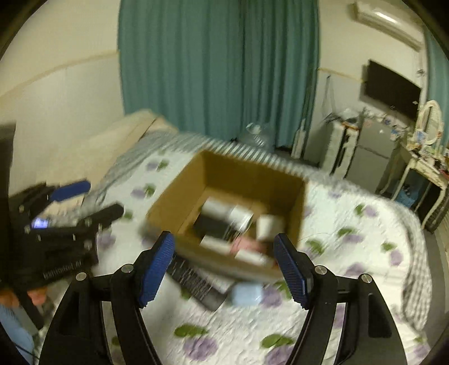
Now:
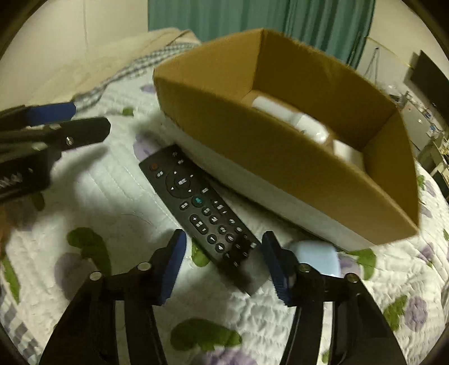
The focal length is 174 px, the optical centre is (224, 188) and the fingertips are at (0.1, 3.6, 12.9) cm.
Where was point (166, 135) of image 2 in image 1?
[156, 234]
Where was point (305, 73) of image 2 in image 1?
[235, 174]
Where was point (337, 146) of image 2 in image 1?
[260, 223]
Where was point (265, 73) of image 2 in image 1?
[211, 176]
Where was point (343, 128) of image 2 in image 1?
[271, 202]
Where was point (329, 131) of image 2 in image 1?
[256, 210]
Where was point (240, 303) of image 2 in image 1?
[209, 316]
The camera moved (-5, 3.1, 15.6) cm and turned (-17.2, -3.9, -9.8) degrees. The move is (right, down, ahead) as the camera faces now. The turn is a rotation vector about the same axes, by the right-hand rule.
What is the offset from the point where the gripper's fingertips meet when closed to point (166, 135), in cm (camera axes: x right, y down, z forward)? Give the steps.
Match in image 1: (156, 234)
Lens distortion: too large to triangulate
Depth by eye ≈ 17.9 cm
Right of the camera ≈ -6.4 cm
Down from the camera ≈ -6.0 cm
Offset = (right, down, depth) - fingertips = (-6.4, -6.0, 17.9) - (0.1, 3.6, 12.9) = (-6.5, -9.6, 5.0) cm
Would closing now pinch that exact spot? no
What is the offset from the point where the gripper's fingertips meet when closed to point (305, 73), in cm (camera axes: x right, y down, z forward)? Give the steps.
Match in image 1: (235, 174)
Lens distortion: too large to triangulate
Depth by eye ≈ 18.0 cm
Right of the camera ≈ 11.2 cm
Down from the camera ≈ -15.9 cm
Offset = (right, down, depth) - fingertips = (11.2, -15.9, 18.0) - (0.1, 3.6, 12.9) = (11.1, -19.5, 5.1) cm
Would closing now pinch that exact spot? no
